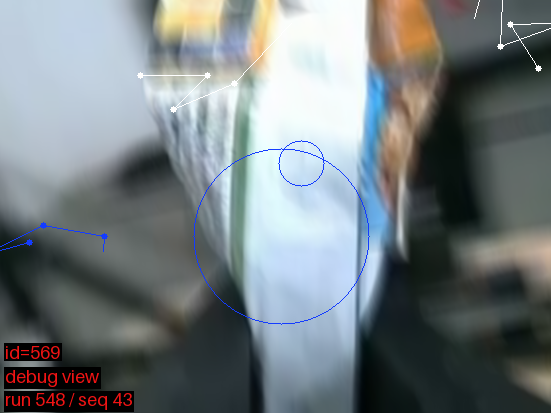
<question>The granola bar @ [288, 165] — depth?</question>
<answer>approx. 3.2 inches</answer>
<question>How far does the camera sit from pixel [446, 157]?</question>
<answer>approx. 35.6 inches</answer>
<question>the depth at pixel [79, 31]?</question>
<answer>approx. 126.0 inches</answer>
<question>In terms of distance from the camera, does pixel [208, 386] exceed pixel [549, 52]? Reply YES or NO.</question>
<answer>NO</answer>
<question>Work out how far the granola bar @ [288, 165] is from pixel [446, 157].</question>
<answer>approx. 33.7 inches</answer>
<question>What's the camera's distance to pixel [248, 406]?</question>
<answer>approx. 2.9 inches</answer>
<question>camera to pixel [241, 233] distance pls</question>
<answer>approx. 3.2 inches</answer>
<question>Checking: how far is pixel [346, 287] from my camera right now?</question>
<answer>approx. 3.2 inches</answer>
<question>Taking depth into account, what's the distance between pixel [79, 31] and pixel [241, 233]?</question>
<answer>approx. 133.9 inches</answer>
